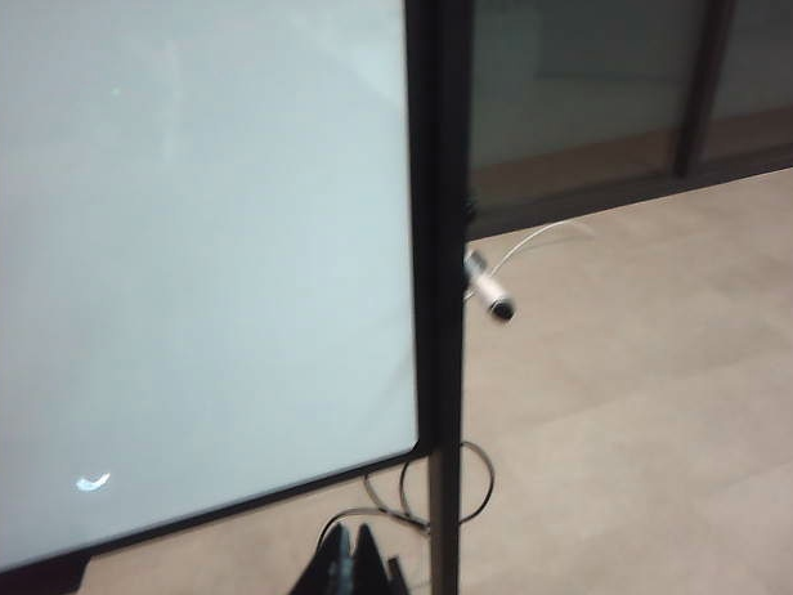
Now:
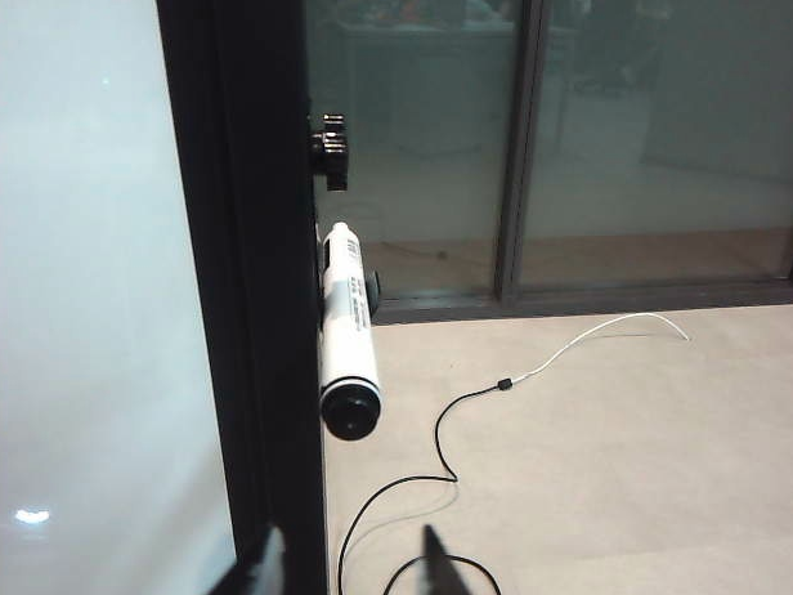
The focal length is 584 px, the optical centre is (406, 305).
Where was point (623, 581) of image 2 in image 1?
[574, 432]
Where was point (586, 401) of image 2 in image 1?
[524, 303]
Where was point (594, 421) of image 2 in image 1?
[533, 319]
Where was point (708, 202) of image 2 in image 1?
[601, 118]
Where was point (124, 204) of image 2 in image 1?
[382, 246]
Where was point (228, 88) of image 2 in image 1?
[439, 198]
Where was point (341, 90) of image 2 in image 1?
hidden
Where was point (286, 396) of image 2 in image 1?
[450, 317]
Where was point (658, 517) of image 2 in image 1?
[593, 382]
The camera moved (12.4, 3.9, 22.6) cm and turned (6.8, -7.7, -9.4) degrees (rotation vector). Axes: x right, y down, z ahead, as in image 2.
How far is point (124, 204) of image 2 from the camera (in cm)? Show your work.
In image 1: (382, 246)
Lens distortion: small
Corrected for the turn = (382, 246) rotated by (-6.8, 7.7, 9.4) degrees = (465, 319)
Parallax in x = 465 - 124 = 341 px
Pixels from centre = 465 - 406 = 59 px
Depth = (focal length * move right - pixels from centre * move ahead) / parallax = (584 * 12.4 - 59 * 22.6) / 341 = (7241.6 - 1333.4) / 341 = 5908.2 / 341 = 17.3 cm
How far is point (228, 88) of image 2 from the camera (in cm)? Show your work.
In image 1: (439, 198)
Lens distortion: small
Corrected for the turn = (439, 198) rotated by (-6.8, 7.7, 9.4) degrees = (529, 280)
Parallax in x = 529 - 228 = 301 px
Pixels from centre = 529 - 406 = 123 px
Depth = (focal length * move right - pixels from centre * move ahead) / parallax = (584 * 12.4 - 123 * 22.6) / 301 = (7241.6 - 2779.8) / 301 = 4461.8 / 301 = 14.8 cm
